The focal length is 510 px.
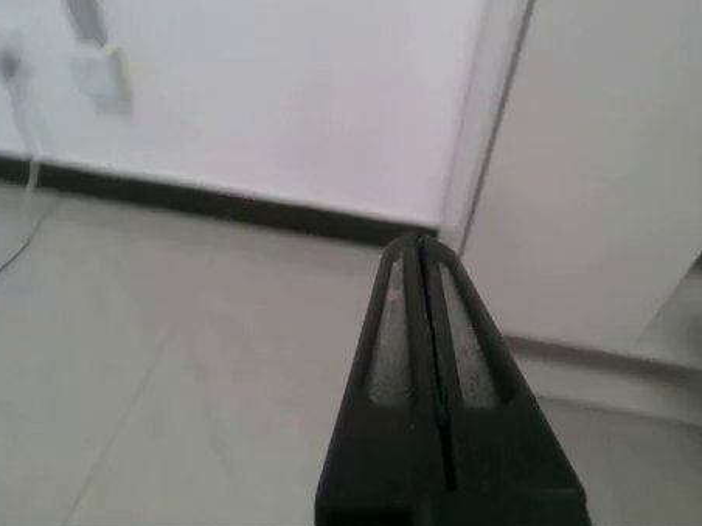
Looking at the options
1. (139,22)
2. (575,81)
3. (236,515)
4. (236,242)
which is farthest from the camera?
(236,242)

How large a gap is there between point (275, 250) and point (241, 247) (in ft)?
0.157

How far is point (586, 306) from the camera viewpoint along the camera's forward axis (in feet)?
1.548

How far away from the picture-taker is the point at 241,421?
54.2cm

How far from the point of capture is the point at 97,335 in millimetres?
607

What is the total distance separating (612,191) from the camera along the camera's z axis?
0.385 metres

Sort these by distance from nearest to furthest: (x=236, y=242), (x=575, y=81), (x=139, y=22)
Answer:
1. (x=575, y=81)
2. (x=139, y=22)
3. (x=236, y=242)

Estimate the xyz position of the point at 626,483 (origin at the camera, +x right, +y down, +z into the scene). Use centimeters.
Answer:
(30.0, 24.1, 52.8)

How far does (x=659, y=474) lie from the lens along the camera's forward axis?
537 mm

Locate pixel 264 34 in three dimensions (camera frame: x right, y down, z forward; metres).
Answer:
(-0.096, -0.255, 0.569)

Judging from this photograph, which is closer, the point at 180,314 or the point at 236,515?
the point at 236,515

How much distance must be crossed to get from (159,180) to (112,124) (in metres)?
0.090

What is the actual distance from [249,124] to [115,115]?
18.0cm

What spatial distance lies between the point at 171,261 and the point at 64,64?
27.0cm

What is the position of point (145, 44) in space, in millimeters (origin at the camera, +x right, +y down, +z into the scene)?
(-240, -256, 601)

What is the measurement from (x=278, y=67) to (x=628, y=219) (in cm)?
40.9

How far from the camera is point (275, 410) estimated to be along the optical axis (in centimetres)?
55.3

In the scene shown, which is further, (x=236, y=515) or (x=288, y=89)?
(x=288, y=89)

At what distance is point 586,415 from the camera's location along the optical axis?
0.582m

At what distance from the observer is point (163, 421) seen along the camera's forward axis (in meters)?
0.537

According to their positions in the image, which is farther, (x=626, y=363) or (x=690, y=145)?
(x=626, y=363)

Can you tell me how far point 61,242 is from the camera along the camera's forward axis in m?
0.703

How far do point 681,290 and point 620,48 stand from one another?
1.170 ft
